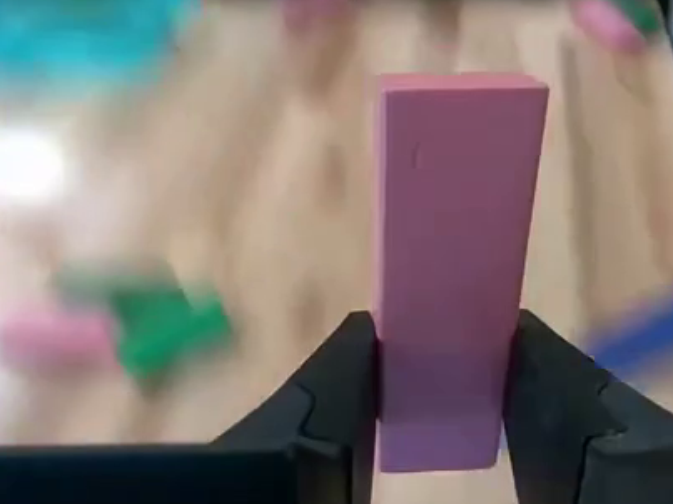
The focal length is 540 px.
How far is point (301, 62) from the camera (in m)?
0.488
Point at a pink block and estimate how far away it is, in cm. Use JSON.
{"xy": [460, 122], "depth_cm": 7.6}
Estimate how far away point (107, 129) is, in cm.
44.6
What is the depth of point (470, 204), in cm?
8.1
